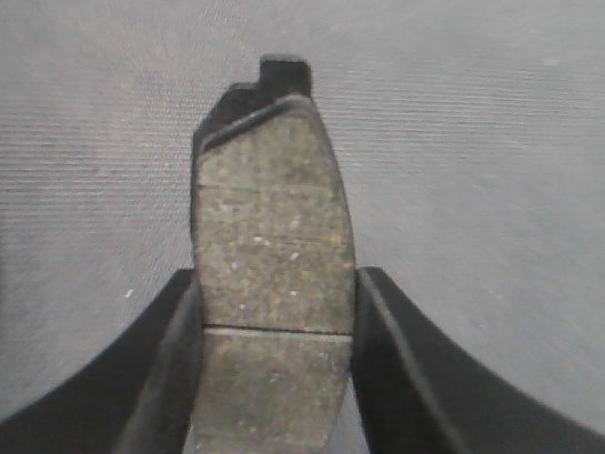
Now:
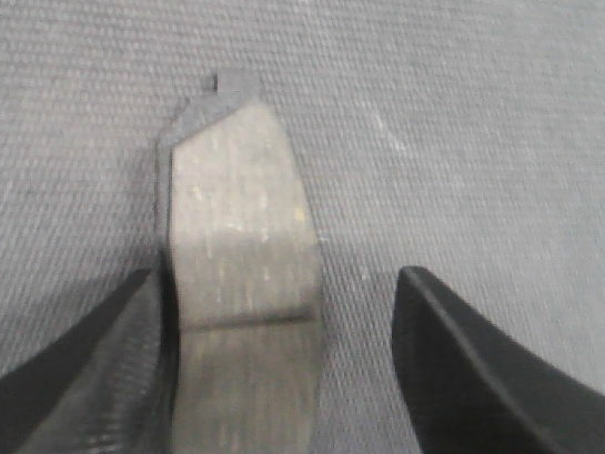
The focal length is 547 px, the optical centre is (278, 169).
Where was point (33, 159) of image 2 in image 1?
[114, 158]
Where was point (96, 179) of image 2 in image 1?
[151, 170]
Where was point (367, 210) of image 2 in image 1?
hidden
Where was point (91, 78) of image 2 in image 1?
[148, 110]
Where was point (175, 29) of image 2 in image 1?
[198, 81]
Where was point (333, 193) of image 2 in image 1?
hidden
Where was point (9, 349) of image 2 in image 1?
[96, 277]
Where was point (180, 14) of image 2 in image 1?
[201, 72]
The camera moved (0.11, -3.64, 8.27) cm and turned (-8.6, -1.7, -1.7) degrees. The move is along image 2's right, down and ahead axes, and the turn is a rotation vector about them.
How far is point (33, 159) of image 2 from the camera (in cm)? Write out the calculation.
Match in image 1: (114, 158)
Lens distortion: small
Corrected for the turn = (114, 158) rotated by (8.6, 1.7, 1.7) degrees = (131, 71)
Parallax in x = 131 - 33 = 98 px
Pixels from centre = 131 - 278 = -147 px
Depth = (focal length · move right - pixels from centre · move ahead) / parallax = (547 · 0.11 - (-147) · 8.27) / 98 = (60.17 - (-1215.69)) / 98 = 1275.86 / 98 = 13.0 cm
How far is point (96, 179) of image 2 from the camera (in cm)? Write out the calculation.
Match in image 1: (151, 170)
Lens distortion: small
Corrected for the turn = (151, 170) rotated by (8.6, 1.7, 1.7) degrees = (168, 84)
Parallax in y = 84 - 179 = -95 px
Pixels from centre = 84 - 169 = -85 px
Depth = (focal length · move down - pixels from centre · move ahead) / parallax = (547 · (-3.64) - (-85) · 8.27) / (-95) = (-1991.08 - (-702.95)) / (-95) = -1288.13 / (-95) = 13.6 cm
